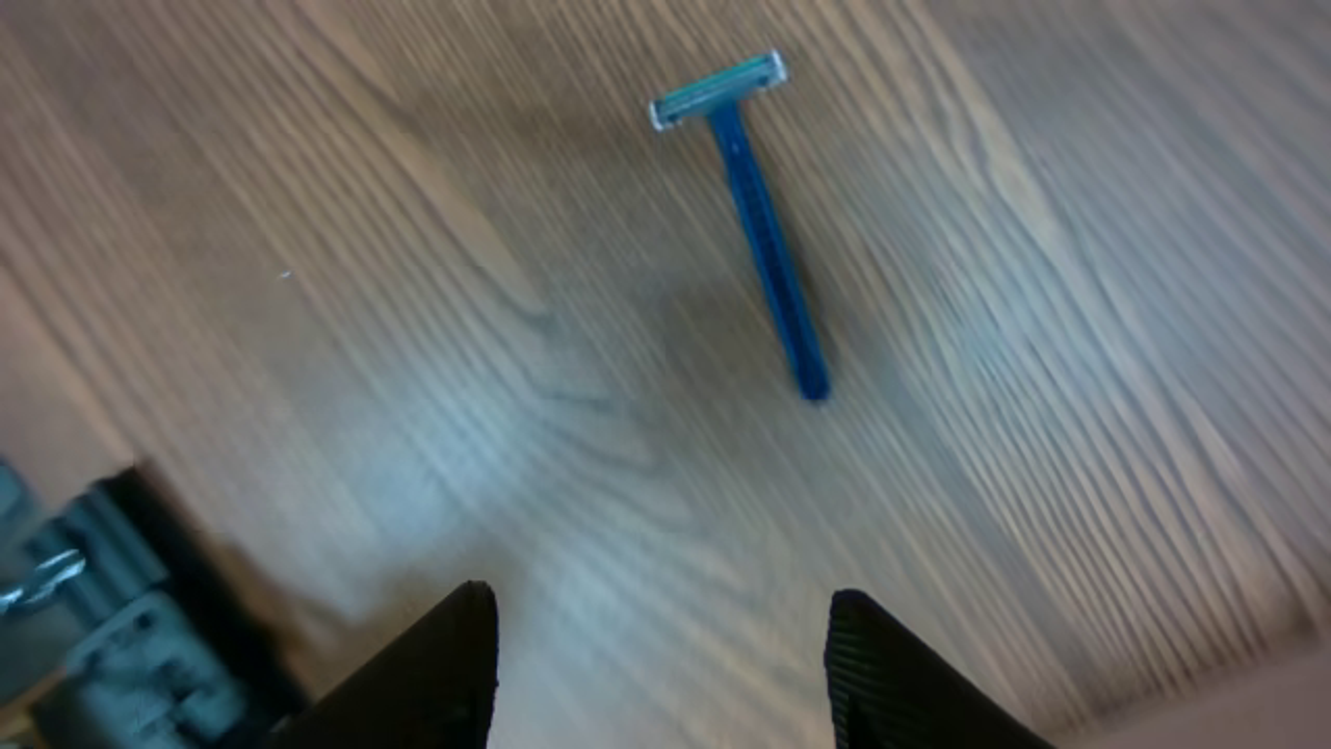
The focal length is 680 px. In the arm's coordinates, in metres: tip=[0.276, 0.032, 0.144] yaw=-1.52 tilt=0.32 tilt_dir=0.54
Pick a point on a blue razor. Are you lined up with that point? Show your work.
Blue razor: at (710, 96)
Spot straight below the gripper: (730, 396)
Gap right in the picture ≈ -0.008 m
Gap up in the picture ≈ 0.100 m
Picture right, in the arm's axes = (cos(yaw), sin(yaw)) = (cos(-1.52), sin(-1.52)) = (0.051, -0.999)
Picture up, in the arm's axes = (-sin(yaw), cos(yaw)) = (0.999, 0.051)
Move = gap right × picture right + gap up × picture up = -0.008 × (0.051, -0.999) + 0.100 × (0.999, 0.051) = (0.099, 0.013) m
Goal = tip + move = (0.276, 0.032) + (0.099, 0.013) = (0.375, 0.045) m
Distance to move = √(0.099² + 0.013²) = 0.100 m
Lined up (within 0.02 m)? 0.100 ≥ 0.02, so no
